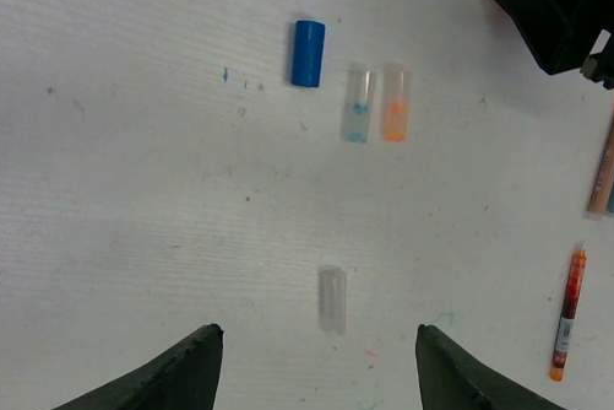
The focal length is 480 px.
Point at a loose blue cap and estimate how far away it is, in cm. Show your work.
Position in the image: (308, 52)
Edge pixels: (305, 87), (309, 20)
Apparent size = sqrt((309 - 305)^2 + (87 - 20)^2) = 67 px
True size ≈ 3.2 cm
Distance = focal length * true size / apparent size = 480 * 3.2 / 67 = 22.9 cm
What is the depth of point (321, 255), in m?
0.288
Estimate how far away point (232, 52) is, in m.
0.235
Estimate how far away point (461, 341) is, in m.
0.355
